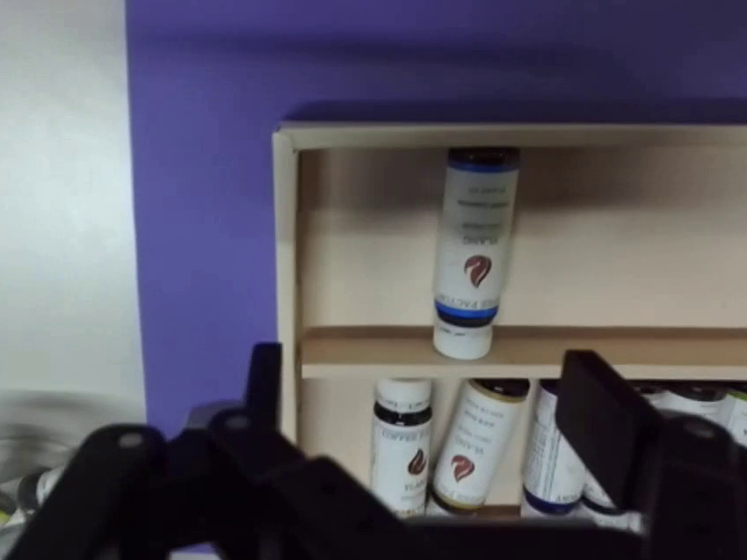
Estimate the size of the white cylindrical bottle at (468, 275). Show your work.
Actual span ≈ 8.0 cm
Opposite edges: (458, 357), (485, 147)
Span in the image = sqrt((485 - 458)^2 + (357 - 147)^2) = 212 px
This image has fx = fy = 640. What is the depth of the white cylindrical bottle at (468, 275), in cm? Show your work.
Depth = focal length * actual span / span in the image = 640 * 8.0 / 212 = 24.2 cm
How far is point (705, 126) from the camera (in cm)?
23.2
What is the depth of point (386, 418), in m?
0.258
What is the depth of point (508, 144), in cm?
21.3
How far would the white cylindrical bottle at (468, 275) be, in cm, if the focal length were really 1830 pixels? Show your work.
Depth = focal length * actual span / span in the image = 1830 * 8.0 / 212 = 69.1 cm
